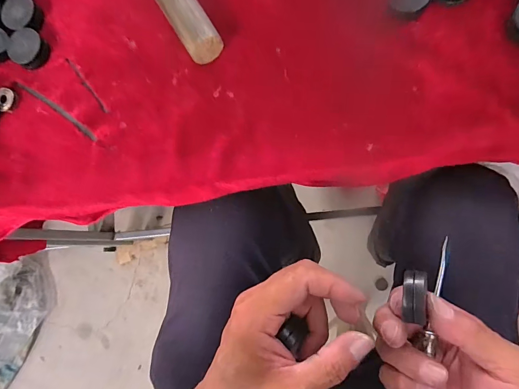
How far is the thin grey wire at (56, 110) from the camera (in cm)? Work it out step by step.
Endpoints: (18, 82), (97, 139)
Real span ≈ 8.6 cm
Apparent span = √((97 - 18)² + (139 - 82)²) = 97 px
Focal length ≈ 350 px
Distance = focal length · real span / apparent span = 350 · 8.6 / 97 = 31.0 cm
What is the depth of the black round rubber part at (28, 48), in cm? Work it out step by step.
Endpoints: (7, 49), (50, 49)
Real span ≈ 3.8 cm
Apparent span = 50 - 7 = 43 px
Distance = focal length · real span / apparent span = 350 · 3.8 / 43 = 30.9 cm
